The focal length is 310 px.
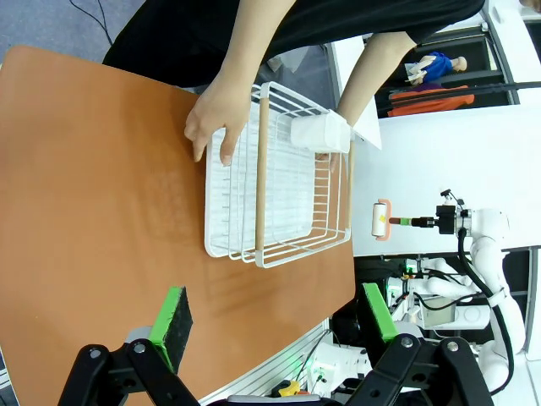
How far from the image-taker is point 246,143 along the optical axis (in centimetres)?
65.8

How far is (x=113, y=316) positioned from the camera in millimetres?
383

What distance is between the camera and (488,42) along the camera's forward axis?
2.306 meters

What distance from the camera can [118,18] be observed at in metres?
1.242

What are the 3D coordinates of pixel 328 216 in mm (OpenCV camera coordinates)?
(201, 32, 1047)

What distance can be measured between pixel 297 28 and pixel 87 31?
120.1cm

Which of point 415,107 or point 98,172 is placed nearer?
point 98,172

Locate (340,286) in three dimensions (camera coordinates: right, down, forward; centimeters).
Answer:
(25.7, 29.0, 108.4)

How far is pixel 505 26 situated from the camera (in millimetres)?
2045

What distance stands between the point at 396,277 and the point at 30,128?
2317 mm

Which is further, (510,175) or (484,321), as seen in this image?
(484,321)

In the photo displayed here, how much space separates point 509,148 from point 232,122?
188.2 centimetres

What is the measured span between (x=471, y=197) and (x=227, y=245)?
1.705 metres

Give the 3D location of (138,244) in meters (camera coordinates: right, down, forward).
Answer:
(-0.204, 0.058, 0.442)

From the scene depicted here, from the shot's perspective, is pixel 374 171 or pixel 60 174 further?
pixel 374 171

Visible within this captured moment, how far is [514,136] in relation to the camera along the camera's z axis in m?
1.468

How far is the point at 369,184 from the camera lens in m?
1.961

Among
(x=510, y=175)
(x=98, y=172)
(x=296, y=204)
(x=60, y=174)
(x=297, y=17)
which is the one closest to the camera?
(x=60, y=174)

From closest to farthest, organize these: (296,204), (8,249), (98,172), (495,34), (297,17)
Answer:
1. (8,249)
2. (98,172)
3. (297,17)
4. (296,204)
5. (495,34)

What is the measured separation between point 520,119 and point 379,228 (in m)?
1.485

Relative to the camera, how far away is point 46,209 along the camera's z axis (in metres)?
0.323

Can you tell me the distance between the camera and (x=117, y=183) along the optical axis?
1.387 ft

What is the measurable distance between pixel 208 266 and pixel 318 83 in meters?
2.580
